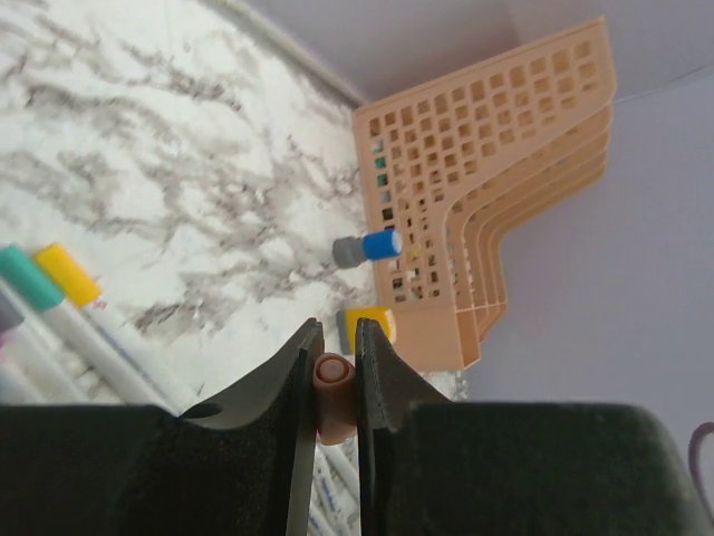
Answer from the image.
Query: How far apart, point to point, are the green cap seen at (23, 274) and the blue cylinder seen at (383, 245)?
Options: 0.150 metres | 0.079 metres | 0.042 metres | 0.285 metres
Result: 0.285 metres
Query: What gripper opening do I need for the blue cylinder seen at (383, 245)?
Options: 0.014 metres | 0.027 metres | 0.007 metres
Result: 0.027 metres
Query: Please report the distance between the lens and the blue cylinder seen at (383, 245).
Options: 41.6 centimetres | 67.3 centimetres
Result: 41.6 centimetres
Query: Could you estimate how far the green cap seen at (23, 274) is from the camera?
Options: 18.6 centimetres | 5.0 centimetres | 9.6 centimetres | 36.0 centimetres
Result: 18.6 centimetres
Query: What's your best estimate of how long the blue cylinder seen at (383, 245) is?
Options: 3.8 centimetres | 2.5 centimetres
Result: 3.8 centimetres
